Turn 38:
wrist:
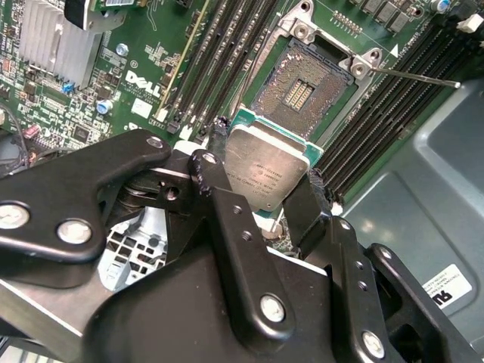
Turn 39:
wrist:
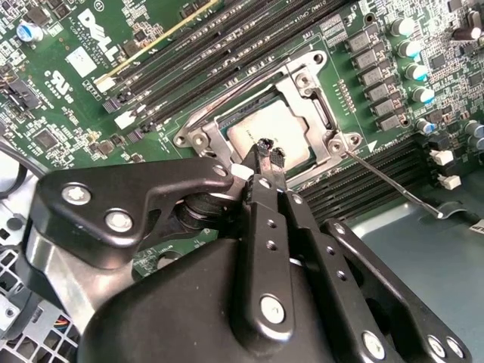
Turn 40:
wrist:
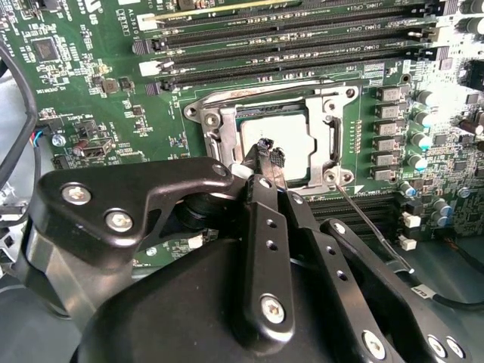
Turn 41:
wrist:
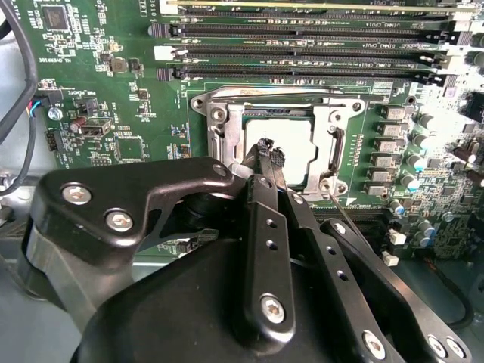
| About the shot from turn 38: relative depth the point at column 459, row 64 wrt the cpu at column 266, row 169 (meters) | 0.049 |
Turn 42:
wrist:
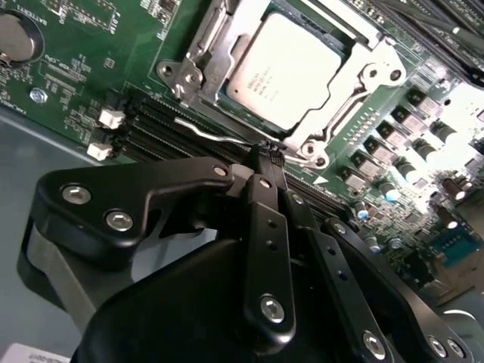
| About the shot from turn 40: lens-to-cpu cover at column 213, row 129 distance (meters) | 0.179 |
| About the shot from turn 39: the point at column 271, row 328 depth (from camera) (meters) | 0.061 |
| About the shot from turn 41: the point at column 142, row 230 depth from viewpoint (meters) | 0.073 |
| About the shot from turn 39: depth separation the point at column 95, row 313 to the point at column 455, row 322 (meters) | 0.083 |
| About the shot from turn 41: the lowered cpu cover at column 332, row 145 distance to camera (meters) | 0.184 |
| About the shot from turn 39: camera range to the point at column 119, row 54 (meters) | 0.166 |
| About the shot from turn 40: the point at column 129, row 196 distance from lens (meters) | 0.081 |
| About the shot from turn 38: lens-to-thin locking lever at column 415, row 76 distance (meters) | 0.157 |
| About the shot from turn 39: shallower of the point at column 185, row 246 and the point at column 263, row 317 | point at column 263, row 317 |
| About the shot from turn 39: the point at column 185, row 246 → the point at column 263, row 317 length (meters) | 0.173 |
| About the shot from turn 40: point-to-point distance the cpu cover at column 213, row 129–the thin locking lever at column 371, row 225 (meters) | 0.128 |
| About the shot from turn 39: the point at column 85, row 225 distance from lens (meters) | 0.067 |
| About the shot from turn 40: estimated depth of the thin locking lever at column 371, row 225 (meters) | 0.210 |
